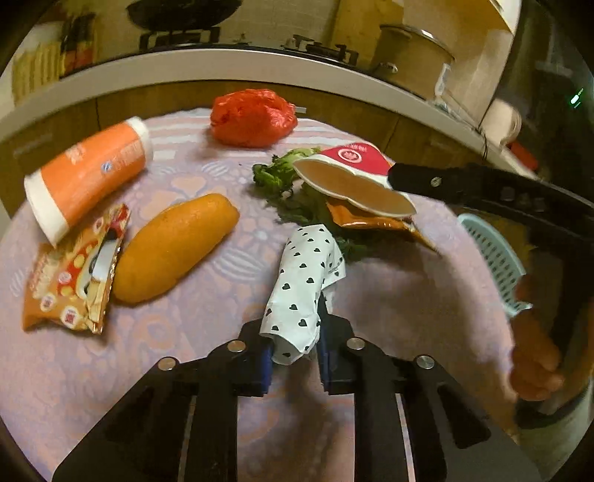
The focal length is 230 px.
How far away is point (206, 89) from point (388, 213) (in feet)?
1.054

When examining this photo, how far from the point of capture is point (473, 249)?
23.8 centimetres

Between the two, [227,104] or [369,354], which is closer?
[369,354]

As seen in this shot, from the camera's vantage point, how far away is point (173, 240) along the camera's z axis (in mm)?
107

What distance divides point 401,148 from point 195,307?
0.558 meters

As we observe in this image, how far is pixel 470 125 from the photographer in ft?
1.997

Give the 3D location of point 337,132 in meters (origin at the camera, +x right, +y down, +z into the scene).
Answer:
(0.064, -0.180, 0.324)

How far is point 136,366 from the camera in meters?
0.084

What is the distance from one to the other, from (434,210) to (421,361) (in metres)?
0.257

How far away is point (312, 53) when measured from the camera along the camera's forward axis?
1.541ft

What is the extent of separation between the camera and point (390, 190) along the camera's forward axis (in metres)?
0.151

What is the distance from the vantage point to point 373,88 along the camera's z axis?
1.087 feet

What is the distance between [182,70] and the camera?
22.4 cm

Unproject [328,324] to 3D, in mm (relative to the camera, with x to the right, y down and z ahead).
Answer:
(13, 33, 92)

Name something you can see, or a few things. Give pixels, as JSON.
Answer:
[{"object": "orange snack packet", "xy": [74, 274]}]

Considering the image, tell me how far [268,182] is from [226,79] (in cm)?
23.2

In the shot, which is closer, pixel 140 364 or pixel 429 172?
pixel 140 364
